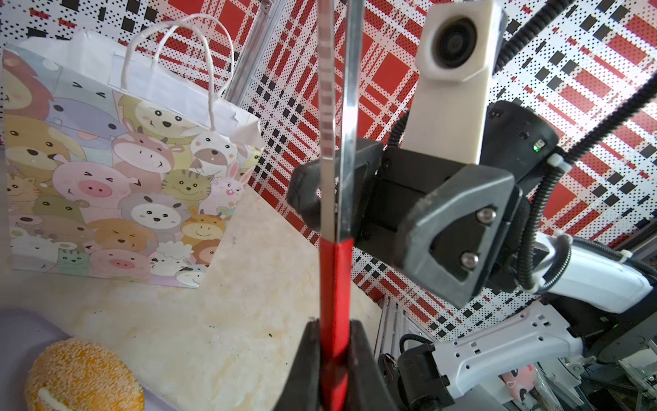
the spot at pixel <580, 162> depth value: 50.4 cm.
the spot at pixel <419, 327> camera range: 71.1 cm.
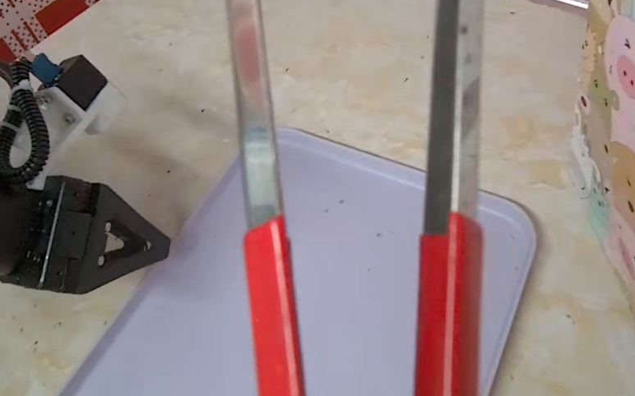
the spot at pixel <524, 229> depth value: 42.3 cm.
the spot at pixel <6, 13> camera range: 72.4 cm.
